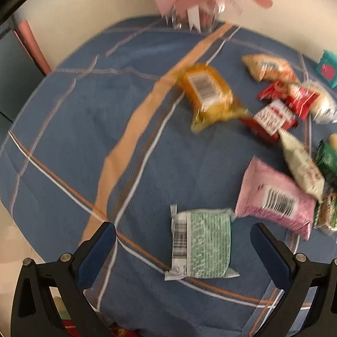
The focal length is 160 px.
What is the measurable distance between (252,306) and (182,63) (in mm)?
358

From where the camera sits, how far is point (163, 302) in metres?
0.118

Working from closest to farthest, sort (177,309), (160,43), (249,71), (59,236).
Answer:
(177,309), (59,236), (249,71), (160,43)

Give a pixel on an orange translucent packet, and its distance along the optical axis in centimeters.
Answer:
(208, 92), 14.6 centimeters

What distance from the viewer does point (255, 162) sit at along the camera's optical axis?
143 mm

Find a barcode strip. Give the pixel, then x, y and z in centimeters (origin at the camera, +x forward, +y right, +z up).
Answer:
(180,240), at (12.3, 0.9, -6.0)

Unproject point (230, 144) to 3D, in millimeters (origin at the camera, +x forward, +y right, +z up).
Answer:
(171, 70, 28)

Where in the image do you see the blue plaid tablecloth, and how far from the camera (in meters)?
(74,134), 0.194 meters

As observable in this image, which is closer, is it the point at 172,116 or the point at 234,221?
the point at 234,221

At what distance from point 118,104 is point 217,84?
0.439 feet

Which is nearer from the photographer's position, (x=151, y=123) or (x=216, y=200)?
(x=216, y=200)

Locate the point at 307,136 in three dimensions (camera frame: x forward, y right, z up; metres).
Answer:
(0.169, 0.206, 0.053)

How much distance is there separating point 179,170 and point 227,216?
6.8 centimetres

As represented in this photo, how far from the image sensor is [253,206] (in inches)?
4.64

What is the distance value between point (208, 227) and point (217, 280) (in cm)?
6.2

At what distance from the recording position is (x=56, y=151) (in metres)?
0.190

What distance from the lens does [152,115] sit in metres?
0.192

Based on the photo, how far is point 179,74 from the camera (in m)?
0.182

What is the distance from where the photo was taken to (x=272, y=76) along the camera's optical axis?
0.189 metres

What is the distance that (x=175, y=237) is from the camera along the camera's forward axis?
0.125m
